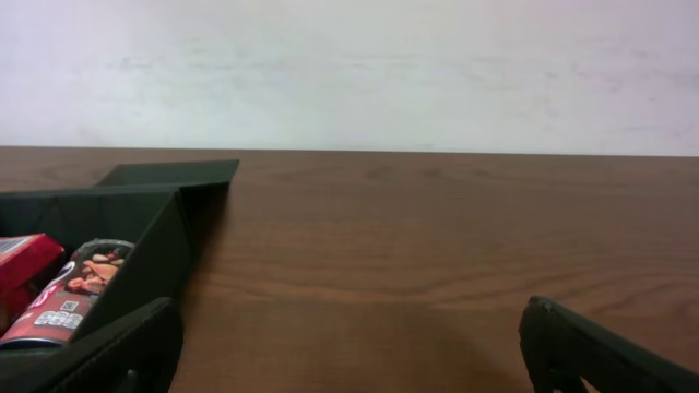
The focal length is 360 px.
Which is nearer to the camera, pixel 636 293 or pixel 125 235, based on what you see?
pixel 636 293

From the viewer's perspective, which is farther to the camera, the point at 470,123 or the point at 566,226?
the point at 470,123

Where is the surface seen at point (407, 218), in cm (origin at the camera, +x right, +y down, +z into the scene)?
(7.6, 2.9, 43.5)

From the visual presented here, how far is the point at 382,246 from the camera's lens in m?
0.389

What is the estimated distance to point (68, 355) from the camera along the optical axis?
65 mm

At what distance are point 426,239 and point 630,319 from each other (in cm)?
19.0

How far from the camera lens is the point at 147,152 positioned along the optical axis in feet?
2.057

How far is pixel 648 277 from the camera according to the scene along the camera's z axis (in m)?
0.340

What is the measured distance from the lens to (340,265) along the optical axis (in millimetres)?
364

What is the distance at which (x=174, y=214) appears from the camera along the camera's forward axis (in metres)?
0.314

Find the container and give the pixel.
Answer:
[142,236]

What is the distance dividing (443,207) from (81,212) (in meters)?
0.398

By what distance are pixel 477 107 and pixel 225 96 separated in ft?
1.372

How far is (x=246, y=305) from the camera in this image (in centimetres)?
32.0

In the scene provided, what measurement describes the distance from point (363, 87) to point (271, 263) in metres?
0.334

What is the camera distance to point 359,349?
0.279 metres

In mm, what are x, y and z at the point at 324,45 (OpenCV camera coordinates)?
(-33, -231, 545)
